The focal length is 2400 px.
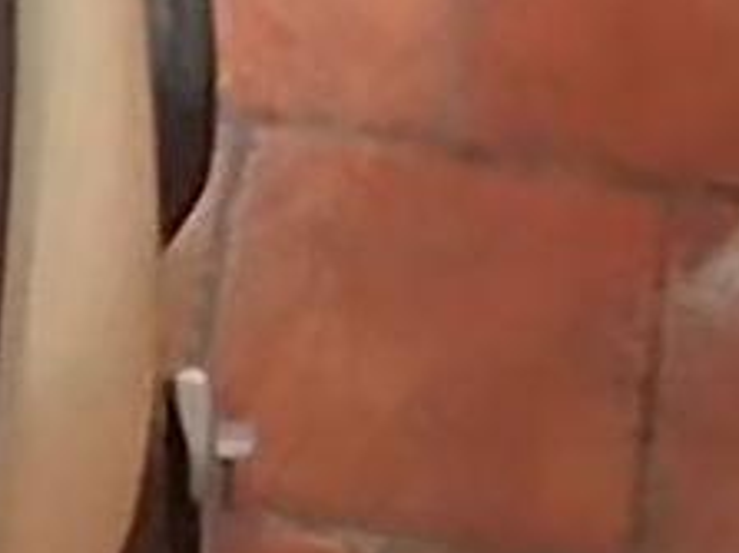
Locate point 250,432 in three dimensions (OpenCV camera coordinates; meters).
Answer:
(-0.079, 0.103, 1.592)

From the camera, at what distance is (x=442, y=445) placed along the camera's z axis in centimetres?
163.1

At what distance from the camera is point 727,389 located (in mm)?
1606

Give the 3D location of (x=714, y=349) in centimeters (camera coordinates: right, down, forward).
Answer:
(22.3, 4.7, 160.8)

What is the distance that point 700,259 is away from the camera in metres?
1.633

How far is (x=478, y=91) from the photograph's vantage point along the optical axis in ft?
5.772

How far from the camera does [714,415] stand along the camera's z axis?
160.9cm

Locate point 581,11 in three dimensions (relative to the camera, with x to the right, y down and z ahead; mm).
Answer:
(154, -194, 1775)

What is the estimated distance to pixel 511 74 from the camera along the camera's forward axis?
1.766m

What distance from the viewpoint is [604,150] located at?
177.6 cm

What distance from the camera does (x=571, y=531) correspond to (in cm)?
162.9

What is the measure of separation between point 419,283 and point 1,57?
2.675 feet

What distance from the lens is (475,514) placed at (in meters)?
1.634
